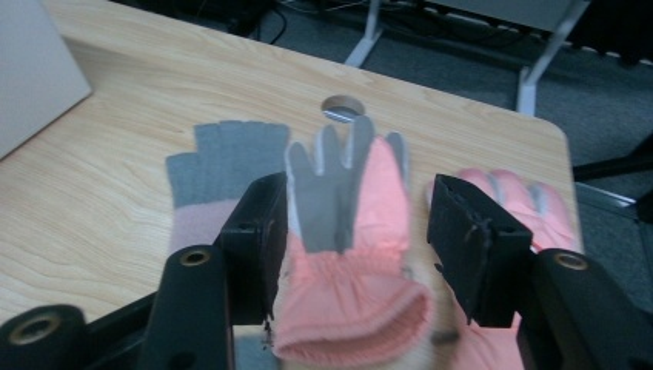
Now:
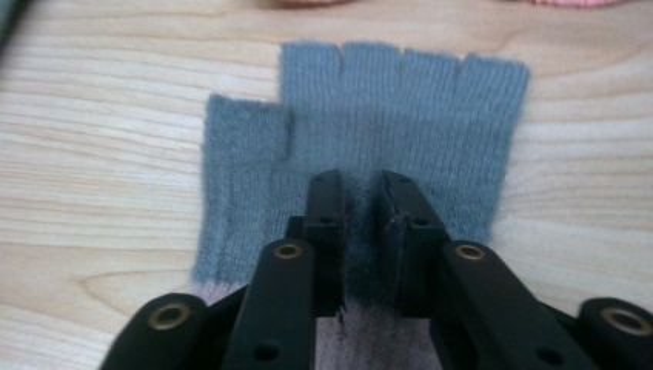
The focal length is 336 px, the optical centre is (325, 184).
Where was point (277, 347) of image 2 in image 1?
on the gripper
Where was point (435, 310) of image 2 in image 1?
on the gripper
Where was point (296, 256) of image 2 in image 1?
on the gripper
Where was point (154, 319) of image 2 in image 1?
on the gripper
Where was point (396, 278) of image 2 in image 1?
on the gripper
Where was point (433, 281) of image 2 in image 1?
on the gripper
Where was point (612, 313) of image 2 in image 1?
on the gripper
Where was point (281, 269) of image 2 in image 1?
on the gripper
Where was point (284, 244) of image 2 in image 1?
on the gripper
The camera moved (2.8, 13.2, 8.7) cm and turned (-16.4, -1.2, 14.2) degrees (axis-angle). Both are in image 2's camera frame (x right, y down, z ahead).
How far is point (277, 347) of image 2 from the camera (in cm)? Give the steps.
Same point in image 1: it moves with the camera, so can't triangulate
Depth by eye ≈ 4.8 cm
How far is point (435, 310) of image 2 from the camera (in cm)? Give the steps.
Same point in image 1: it moves with the camera, so can't triangulate
Depth by eye ≈ 7.4 cm
